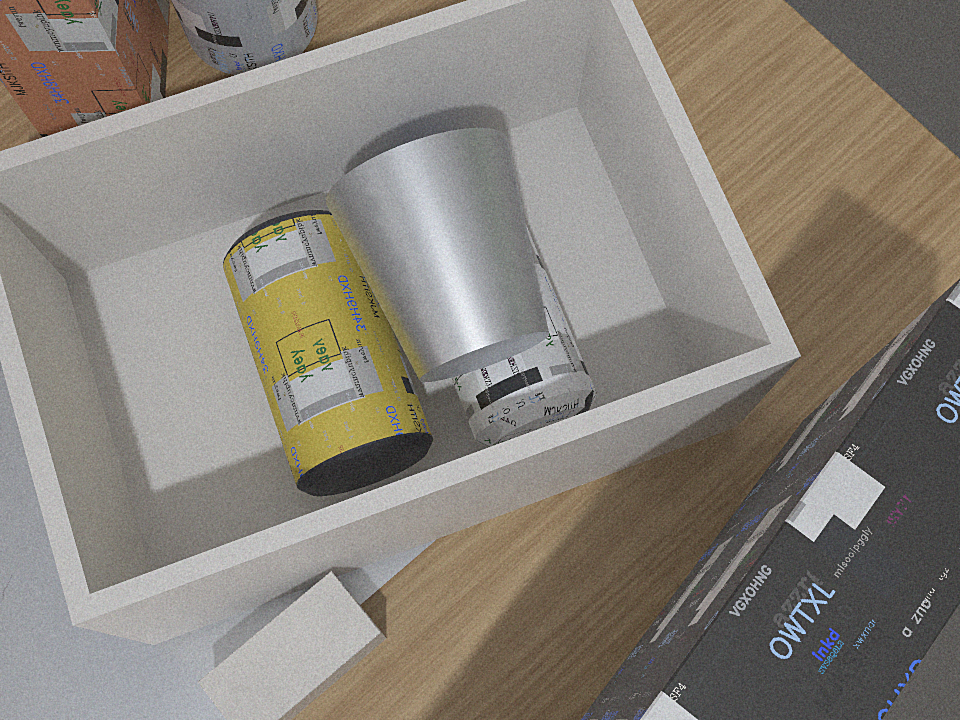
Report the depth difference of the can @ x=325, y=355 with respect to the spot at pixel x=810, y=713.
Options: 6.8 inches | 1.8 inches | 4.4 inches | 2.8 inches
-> 6.8 inches
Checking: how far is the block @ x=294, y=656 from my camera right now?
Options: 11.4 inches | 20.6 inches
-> 20.6 inches
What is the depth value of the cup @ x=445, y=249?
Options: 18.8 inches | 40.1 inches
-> 18.8 inches
